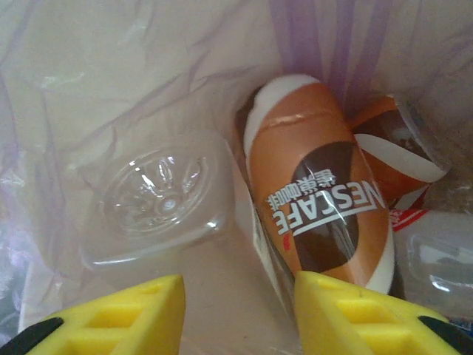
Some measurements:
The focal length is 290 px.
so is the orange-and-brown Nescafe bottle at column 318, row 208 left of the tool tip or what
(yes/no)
No
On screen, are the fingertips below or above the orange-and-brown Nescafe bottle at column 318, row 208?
Below
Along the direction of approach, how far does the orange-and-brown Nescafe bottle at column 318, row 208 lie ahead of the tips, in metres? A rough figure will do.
About 0.03 m
